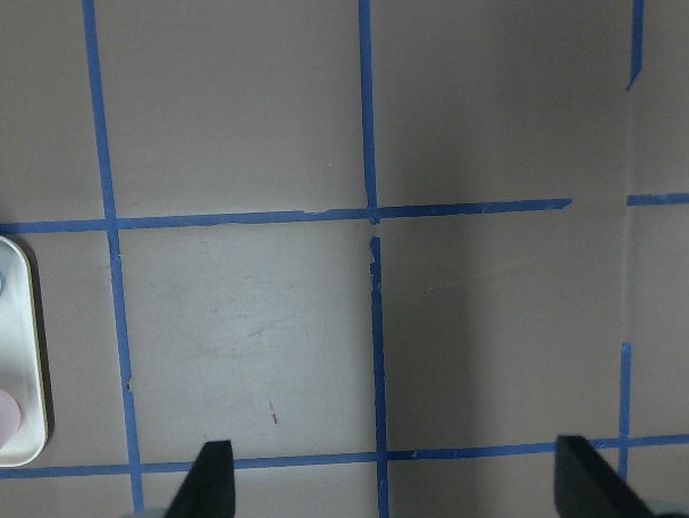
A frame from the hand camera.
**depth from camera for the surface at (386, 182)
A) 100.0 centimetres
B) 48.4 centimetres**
B)

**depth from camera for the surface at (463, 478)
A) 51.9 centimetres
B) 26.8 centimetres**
A)

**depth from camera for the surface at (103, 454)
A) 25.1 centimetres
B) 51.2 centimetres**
B)

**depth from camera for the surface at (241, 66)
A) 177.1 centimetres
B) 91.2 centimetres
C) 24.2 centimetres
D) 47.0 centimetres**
D)

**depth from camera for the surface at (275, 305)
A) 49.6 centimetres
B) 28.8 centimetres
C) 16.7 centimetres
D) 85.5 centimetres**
A)

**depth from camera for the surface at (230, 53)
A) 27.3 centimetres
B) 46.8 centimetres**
B)

